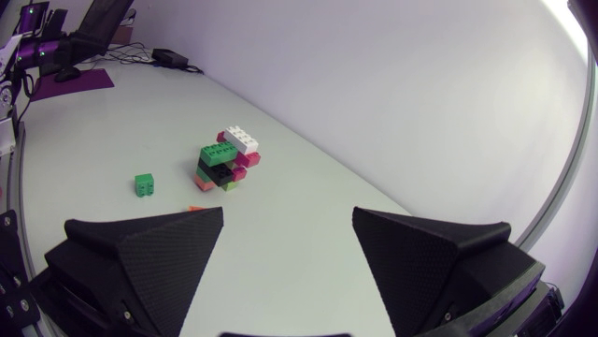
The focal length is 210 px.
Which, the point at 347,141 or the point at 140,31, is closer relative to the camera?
the point at 347,141

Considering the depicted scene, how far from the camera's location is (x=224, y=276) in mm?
251

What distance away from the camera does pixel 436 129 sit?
0.599m

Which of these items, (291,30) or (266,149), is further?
(291,30)

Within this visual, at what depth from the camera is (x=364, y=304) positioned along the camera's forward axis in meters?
0.293

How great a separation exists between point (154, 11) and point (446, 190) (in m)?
2.265

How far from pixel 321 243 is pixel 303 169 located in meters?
0.260

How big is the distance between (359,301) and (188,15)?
156.0 cm

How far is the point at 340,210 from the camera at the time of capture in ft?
1.706

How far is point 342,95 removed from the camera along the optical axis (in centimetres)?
73.4

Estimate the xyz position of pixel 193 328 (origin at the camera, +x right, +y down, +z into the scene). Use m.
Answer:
(-0.113, 0.197, 0.168)

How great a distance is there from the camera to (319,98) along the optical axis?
2.554 ft

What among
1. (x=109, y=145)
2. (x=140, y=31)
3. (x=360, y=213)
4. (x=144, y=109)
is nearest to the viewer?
(x=360, y=213)

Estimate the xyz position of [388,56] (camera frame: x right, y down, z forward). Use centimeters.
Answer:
(33.3, -34.6, 61.6)

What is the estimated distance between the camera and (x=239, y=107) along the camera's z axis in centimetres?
81.6

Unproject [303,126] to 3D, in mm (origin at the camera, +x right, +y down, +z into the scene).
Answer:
(48, -122, 838)

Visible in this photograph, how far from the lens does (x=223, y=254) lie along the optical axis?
0.283 meters

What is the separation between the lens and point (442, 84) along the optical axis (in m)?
0.549

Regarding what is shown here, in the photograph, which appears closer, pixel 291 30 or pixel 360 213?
pixel 360 213

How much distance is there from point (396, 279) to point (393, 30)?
77.1 cm

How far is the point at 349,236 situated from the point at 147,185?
16.50 inches

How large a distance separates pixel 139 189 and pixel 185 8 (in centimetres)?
134.1

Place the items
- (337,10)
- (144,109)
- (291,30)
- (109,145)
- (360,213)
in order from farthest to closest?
1. (291,30)
2. (337,10)
3. (144,109)
4. (109,145)
5. (360,213)
